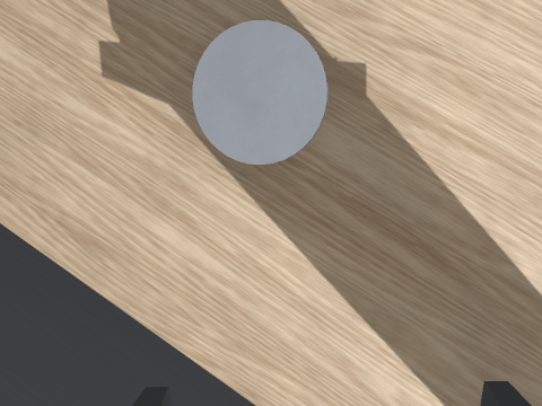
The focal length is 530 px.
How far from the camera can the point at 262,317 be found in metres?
0.34

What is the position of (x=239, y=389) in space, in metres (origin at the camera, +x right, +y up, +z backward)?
(-0.020, -0.124, -0.351)

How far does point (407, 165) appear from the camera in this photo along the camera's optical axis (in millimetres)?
300

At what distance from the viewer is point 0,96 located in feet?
1.24

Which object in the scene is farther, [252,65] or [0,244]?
[0,244]

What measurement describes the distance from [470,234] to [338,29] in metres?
0.14

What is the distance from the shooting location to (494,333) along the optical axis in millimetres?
297

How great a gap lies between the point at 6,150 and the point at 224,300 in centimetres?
19.1

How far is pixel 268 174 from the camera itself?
32.6cm

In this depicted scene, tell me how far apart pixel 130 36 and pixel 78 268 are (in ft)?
0.54

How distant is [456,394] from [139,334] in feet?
2.33

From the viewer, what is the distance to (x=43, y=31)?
1.185ft

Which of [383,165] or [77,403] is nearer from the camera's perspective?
[383,165]

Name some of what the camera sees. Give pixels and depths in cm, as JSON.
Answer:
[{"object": "coaster", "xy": [260, 93], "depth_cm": 31.7}]

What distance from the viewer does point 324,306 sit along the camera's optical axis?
0.33 metres

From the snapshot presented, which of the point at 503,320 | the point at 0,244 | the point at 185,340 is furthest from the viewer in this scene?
the point at 0,244

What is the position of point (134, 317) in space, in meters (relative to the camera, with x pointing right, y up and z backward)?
(-0.094, -0.079, -0.368)

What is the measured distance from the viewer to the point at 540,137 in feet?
0.91
